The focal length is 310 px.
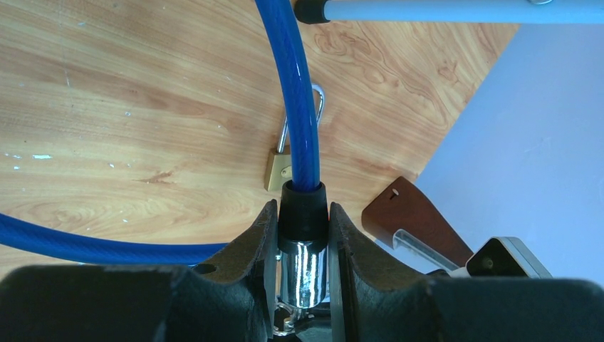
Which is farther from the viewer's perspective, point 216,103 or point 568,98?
point 568,98

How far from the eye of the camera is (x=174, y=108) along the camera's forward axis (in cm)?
22.0

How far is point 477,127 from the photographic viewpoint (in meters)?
0.617

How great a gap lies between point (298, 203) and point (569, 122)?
24.44 inches

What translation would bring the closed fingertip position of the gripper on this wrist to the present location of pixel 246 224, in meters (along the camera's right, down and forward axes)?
(-0.068, 0.039, 0.199)

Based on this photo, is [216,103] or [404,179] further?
[404,179]

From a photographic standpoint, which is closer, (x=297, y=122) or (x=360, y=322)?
(x=360, y=322)

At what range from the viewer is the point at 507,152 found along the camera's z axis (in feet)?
1.914

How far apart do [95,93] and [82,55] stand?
0.023m

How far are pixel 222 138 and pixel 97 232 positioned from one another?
0.120 metres

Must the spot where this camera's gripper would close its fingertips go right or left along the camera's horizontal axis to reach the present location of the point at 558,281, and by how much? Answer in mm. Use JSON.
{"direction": "right", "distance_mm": 30}

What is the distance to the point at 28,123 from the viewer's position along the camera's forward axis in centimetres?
17.1

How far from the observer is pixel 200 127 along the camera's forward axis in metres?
0.242

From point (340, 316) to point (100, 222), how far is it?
22.0 cm

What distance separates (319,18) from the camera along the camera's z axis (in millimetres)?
227

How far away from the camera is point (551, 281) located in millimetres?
34

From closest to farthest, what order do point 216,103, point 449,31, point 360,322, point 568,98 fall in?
point 360,322
point 216,103
point 449,31
point 568,98

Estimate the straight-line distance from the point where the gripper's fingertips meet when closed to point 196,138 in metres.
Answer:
0.138

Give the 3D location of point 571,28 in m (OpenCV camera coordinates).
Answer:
(0.466, -0.258, 0.538)

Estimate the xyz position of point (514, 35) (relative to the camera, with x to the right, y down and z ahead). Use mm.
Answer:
(401, -267, 589)

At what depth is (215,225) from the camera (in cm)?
31.6

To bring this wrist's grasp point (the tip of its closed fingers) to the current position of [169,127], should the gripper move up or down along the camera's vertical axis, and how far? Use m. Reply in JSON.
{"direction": "up", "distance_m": 0.051}

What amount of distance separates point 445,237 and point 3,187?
0.511 m

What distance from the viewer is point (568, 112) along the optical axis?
53.2cm

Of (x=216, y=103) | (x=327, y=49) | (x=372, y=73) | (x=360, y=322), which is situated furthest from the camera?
(x=372, y=73)

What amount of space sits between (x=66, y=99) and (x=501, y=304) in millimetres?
222

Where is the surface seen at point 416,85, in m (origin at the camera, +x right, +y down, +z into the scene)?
(0.148, -0.121, 0.418)
